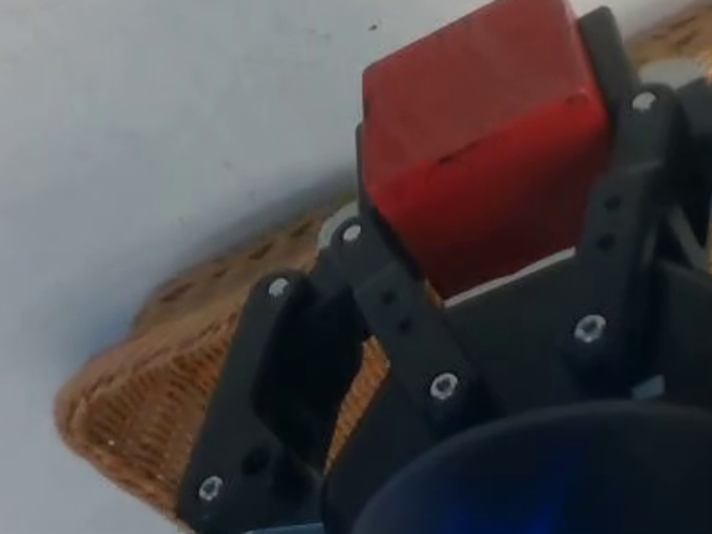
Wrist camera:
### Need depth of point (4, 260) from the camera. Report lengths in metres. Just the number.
0.476

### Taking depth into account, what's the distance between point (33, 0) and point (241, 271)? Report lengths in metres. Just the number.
0.133

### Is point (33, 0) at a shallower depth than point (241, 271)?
yep

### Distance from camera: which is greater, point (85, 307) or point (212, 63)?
point (85, 307)

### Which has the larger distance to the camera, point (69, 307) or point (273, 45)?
point (69, 307)

